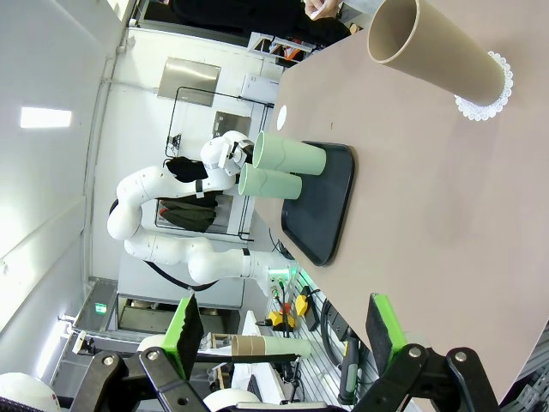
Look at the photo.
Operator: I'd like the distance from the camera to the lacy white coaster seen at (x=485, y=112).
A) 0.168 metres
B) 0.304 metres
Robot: B
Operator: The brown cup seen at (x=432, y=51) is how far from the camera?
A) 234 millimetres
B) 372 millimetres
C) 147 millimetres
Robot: A
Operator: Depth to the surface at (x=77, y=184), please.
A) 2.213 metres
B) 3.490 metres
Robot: B
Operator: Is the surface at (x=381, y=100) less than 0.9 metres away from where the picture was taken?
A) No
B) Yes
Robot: B
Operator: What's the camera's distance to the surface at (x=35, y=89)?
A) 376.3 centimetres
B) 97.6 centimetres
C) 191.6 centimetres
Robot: C
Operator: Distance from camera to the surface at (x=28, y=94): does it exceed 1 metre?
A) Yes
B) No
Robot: A
